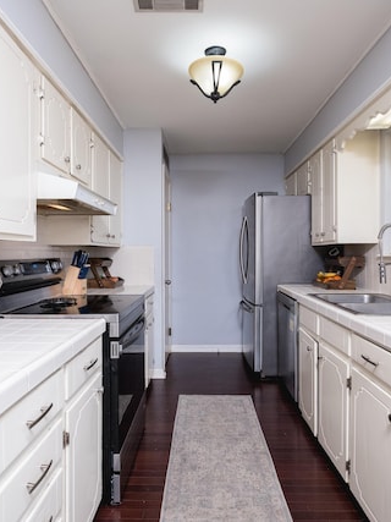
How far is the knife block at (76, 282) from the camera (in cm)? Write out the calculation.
Endpoints: (71, 265), (71, 295)
True span: about 22.0 cm
Span in pixels = 295 - 265 = 30 px
Focal length: about 400 px
Distance from the camera = focal length * true span / span in pixels = 400 * 22.0 / 30 = 293.3 cm
